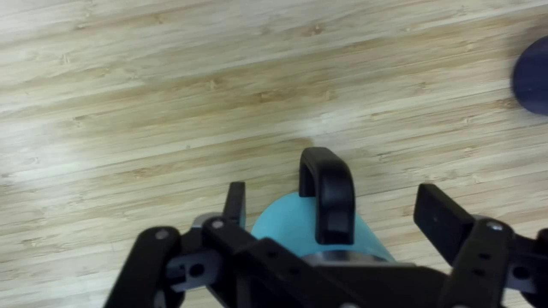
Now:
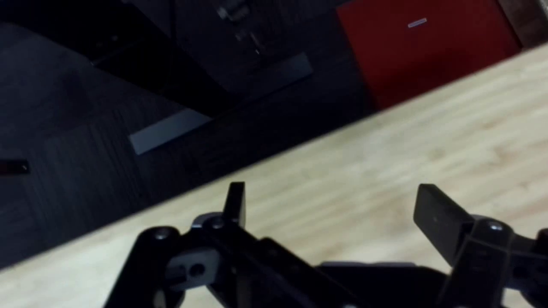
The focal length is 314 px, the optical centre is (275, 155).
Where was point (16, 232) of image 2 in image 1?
out of view
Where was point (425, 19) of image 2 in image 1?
out of view
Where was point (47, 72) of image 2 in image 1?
out of view
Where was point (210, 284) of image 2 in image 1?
on the gripper
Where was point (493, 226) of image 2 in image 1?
on the gripper
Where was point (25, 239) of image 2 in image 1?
out of view
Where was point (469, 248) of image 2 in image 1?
on the gripper
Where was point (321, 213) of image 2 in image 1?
out of view
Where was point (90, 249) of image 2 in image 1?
out of view
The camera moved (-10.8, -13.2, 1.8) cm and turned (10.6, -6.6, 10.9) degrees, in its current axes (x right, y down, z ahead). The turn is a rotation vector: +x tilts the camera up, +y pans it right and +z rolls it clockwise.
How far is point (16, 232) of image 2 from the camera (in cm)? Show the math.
Match in image 1: out of view, so can't triangulate
Depth ≈ 114.1 cm
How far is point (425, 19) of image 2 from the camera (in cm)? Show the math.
Match in image 1: out of view, so can't triangulate
Depth ≈ 97.3 cm
